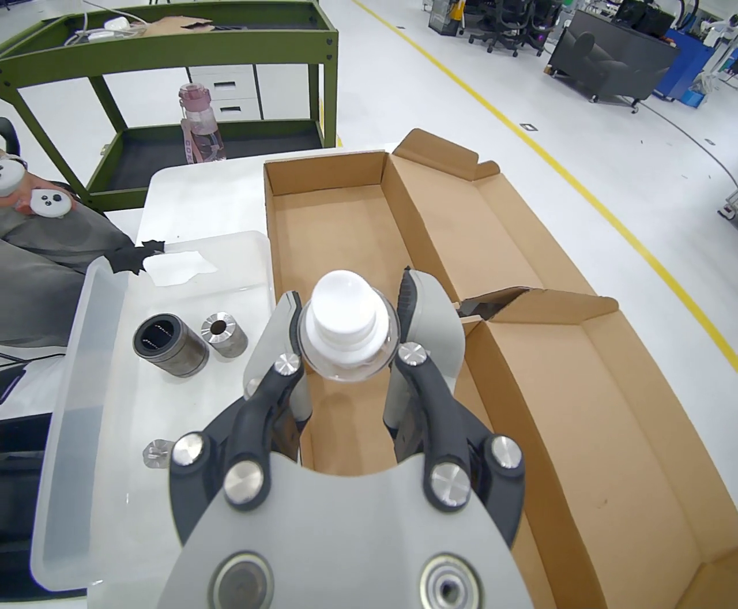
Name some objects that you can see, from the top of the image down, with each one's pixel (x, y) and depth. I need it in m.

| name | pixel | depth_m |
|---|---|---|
| black office chair | [545, 14] | 2.823 |
| black office chair | [507, 22] | 2.891 |
| green metal cart | [258, 32] | 0.475 |
| pink water bottle | [203, 142] | 0.786 |
| silver metal cylinder | [221, 330] | 0.318 |
| silver metal cylinder | [165, 341] | 0.313 |
| cardboard box | [627, 507] | 0.235 |
| clear plastic bin | [102, 515] | 0.248 |

